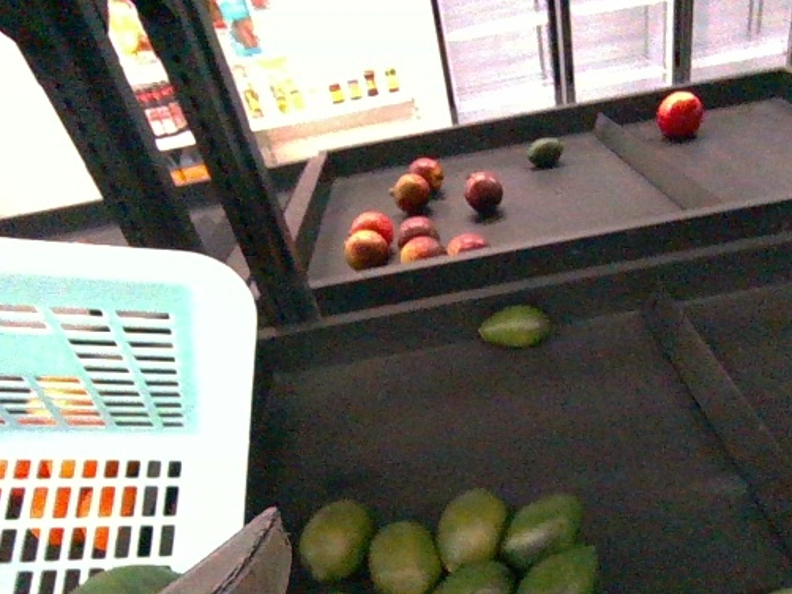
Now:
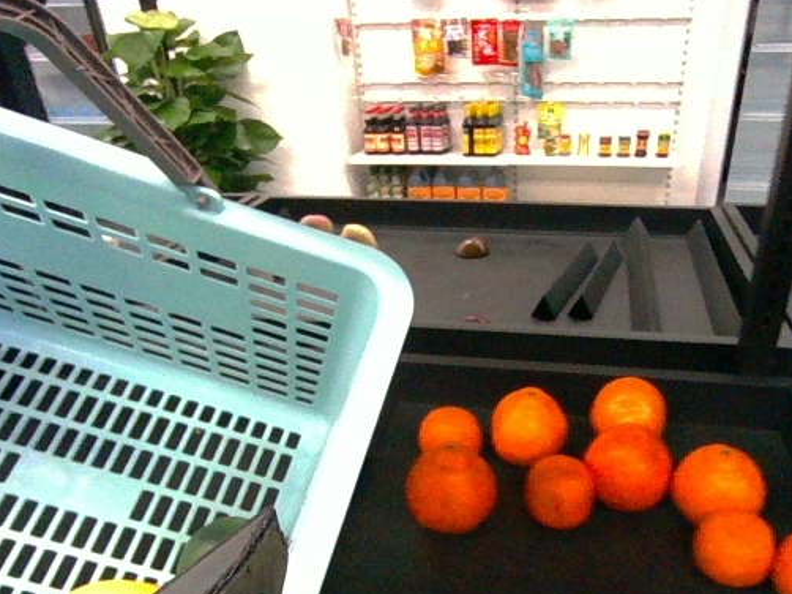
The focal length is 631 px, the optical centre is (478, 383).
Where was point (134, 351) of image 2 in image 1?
out of view
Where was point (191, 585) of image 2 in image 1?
on the gripper
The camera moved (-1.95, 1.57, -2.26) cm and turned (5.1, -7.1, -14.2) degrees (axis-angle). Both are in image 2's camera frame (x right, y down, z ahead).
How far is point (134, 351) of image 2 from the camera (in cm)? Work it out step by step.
Same point in image 1: out of view, so can't triangulate
Depth by eye ~ 46.2 cm
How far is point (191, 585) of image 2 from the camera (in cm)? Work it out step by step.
Same point in image 1: it moves with the camera, so can't triangulate
Depth by eye ~ 7.9 cm
